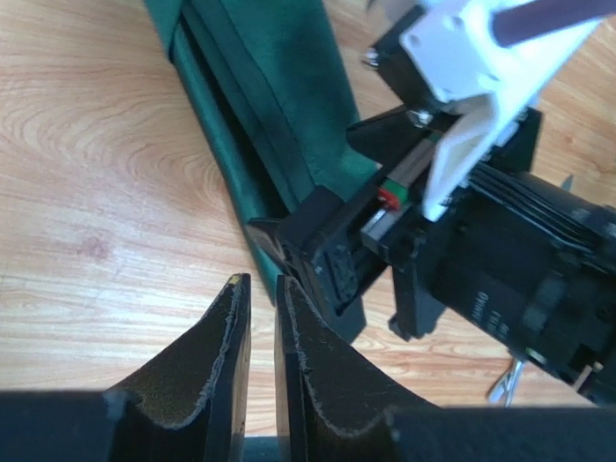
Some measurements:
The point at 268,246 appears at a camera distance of 26 centimeters.
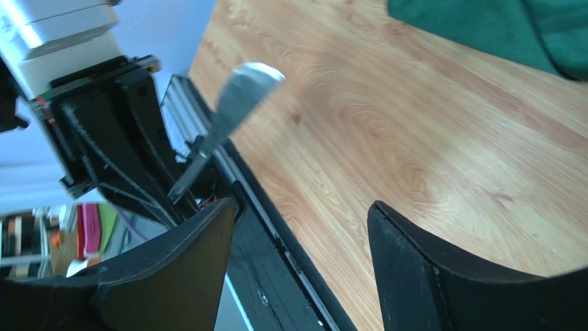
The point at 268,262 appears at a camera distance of 48 centimeters.
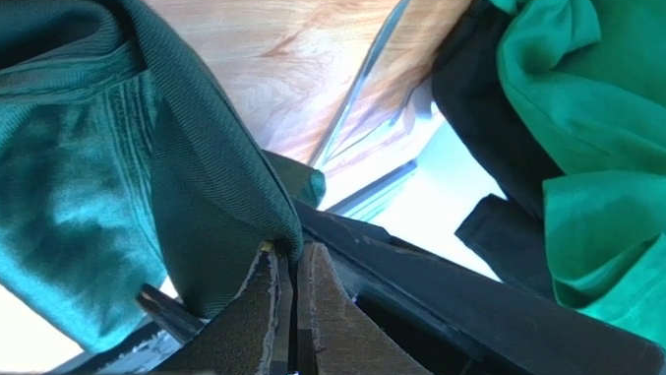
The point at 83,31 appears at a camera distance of 14 centimeters.
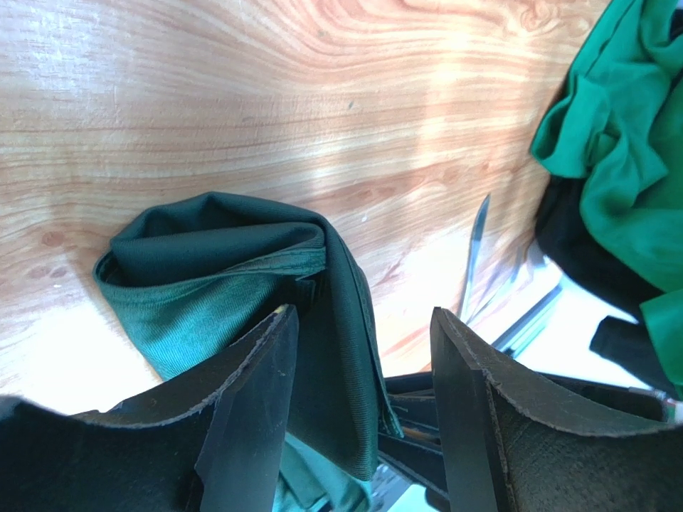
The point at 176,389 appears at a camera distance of 8 centimeters.
